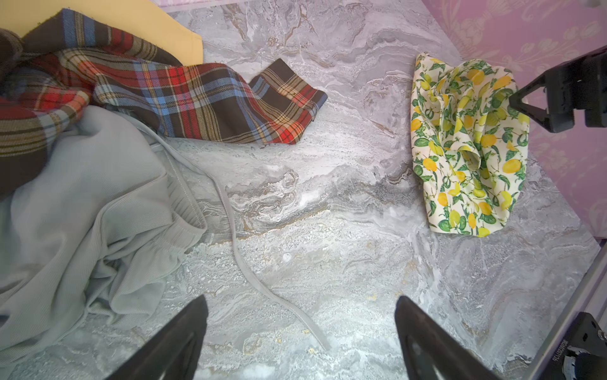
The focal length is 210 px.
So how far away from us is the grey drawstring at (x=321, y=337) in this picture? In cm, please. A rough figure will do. That's 25 centimetres.
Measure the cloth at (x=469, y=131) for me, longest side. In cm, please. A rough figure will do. It's about 30 centimetres long.
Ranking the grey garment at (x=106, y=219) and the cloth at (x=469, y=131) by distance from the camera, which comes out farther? It would be the cloth.
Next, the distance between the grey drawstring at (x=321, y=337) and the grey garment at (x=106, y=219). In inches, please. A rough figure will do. The distance is about 10 inches.
